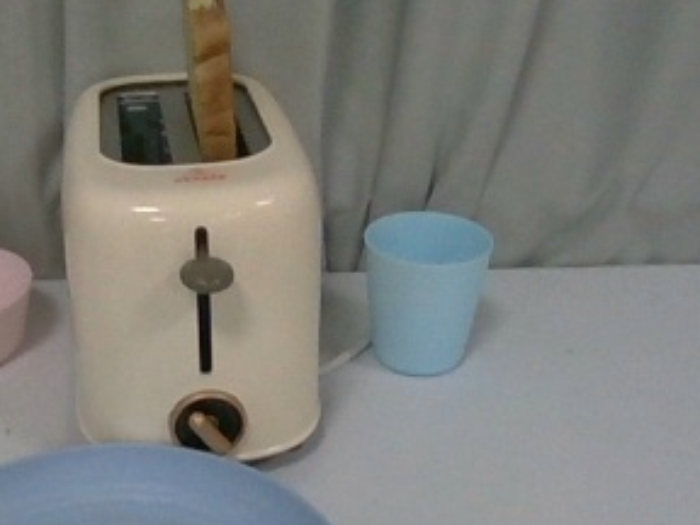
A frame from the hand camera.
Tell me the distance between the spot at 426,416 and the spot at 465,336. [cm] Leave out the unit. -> 6.5
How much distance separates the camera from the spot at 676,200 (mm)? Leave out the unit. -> 745
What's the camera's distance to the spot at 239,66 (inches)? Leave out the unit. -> 24.3
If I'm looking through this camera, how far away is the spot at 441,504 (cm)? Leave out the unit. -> 50.9
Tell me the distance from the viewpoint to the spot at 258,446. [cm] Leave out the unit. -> 50.5
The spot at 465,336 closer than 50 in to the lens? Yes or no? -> yes
